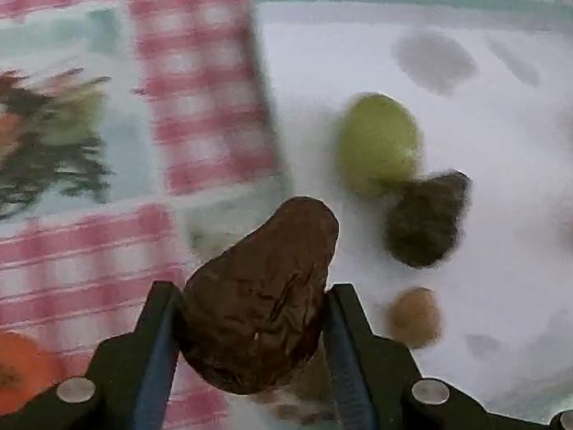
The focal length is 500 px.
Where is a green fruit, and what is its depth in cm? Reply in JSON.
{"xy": [376, 136], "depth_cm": 21.3}
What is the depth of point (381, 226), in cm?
23.1
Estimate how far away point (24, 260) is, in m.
0.202
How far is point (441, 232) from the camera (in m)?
0.197
